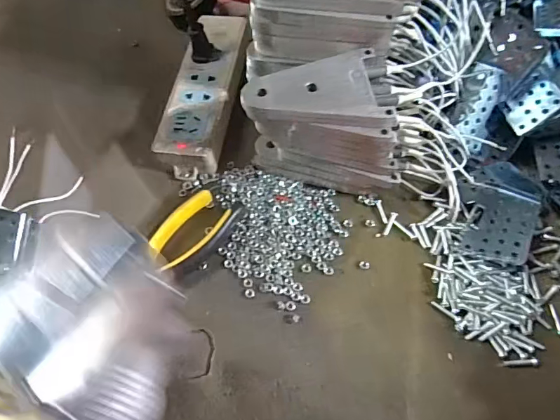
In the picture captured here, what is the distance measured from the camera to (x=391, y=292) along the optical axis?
309 mm

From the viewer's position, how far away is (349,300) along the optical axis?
309mm

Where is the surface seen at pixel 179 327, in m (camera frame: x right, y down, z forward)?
(-0.059, 0.068, 0.235)

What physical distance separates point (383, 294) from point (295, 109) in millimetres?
155

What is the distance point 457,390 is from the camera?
0.28 m

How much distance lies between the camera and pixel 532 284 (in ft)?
1.02

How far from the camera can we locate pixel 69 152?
0.35m

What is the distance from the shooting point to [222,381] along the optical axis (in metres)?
0.28

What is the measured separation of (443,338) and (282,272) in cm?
12.7

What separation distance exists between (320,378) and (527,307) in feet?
0.54

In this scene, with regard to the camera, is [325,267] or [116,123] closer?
[325,267]

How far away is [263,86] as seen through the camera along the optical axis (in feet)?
0.94

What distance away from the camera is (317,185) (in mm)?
360

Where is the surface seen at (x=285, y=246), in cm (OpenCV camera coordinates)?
(0.5, 2.9, 33.0)

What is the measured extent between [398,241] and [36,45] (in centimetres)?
44.0

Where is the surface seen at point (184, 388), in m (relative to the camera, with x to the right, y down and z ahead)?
(-0.067, 0.124, 0.282)

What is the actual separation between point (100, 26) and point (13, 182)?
0.25 meters

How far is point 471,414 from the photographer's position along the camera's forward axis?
0.903 feet

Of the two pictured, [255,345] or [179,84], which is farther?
[179,84]

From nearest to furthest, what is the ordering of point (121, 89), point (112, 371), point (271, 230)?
point (112, 371) → point (271, 230) → point (121, 89)

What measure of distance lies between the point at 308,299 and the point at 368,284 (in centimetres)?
4.8

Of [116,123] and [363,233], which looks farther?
[116,123]

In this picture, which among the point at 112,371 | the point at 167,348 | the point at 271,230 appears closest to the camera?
the point at 112,371
